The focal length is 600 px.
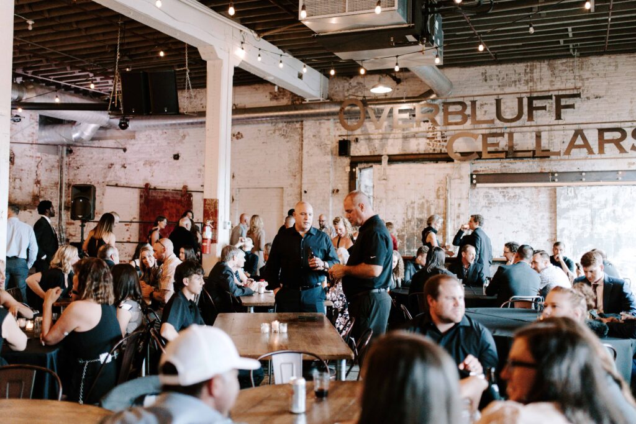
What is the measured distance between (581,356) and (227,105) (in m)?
7.98

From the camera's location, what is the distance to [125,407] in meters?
2.44

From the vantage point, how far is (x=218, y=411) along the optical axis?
5.30 ft

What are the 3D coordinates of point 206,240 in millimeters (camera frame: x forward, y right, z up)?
(8875, -1656, -424)

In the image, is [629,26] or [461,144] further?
[461,144]

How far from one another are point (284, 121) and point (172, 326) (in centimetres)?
896

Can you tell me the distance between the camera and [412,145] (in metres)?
11.8

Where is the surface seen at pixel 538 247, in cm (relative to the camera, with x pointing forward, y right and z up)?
(1095, 404, -65)

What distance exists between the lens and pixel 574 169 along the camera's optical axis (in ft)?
35.4

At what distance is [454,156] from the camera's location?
36.0ft

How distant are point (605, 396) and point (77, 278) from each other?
3174 mm

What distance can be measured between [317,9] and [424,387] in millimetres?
6076

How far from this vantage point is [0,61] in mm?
5598

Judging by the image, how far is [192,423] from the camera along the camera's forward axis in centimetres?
152

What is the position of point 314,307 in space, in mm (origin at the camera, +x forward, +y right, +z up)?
(5531, -32, -885)

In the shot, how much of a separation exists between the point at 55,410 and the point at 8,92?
13.4 ft

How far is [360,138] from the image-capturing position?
12227mm

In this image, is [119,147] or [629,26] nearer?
[629,26]

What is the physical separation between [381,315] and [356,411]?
206 centimetres

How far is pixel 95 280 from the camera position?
380cm

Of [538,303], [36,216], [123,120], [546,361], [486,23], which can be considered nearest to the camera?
[546,361]

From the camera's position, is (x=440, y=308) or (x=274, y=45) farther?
(x=274, y=45)

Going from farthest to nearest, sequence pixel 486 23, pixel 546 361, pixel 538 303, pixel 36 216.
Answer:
pixel 36 216 → pixel 486 23 → pixel 538 303 → pixel 546 361
